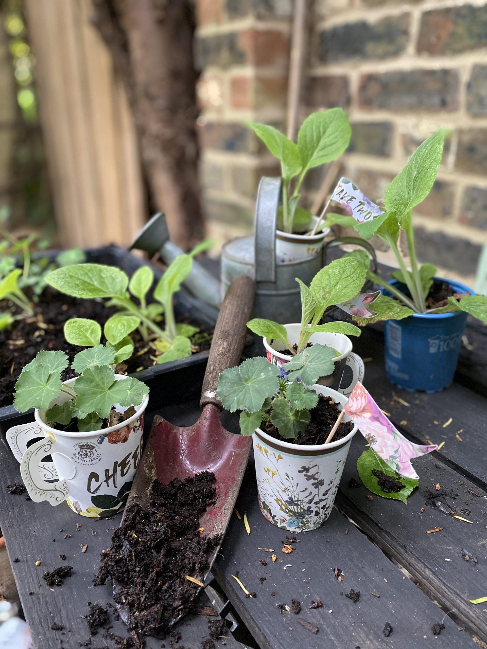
Identify the one closer to the camera: the blue plastic plant pot at pixel (424, 346) or the floral paper plant marker at pixel (382, 433). Answer: The floral paper plant marker
Please tell me the depth of the paper cup with cheers text at pixel (85, 463) as seen from the camera. Answer: 50.7 cm
In the actual world, the metal watering can at pixel (266, 265) is how far from the garden trowel at pixel (204, 433)? Answer: 16.6 cm
From the camera, how far is the metal watering can at pixel (266, 265)? Answer: 63.1 cm
i need the depth for the garden trowel at pixel (204, 433) Answer: 55.5 cm
what is distance between the paper cup with cheers text at pixel (85, 463) and the blue plastic plant pot at pixel (424, 346) Answer: 30.7 cm
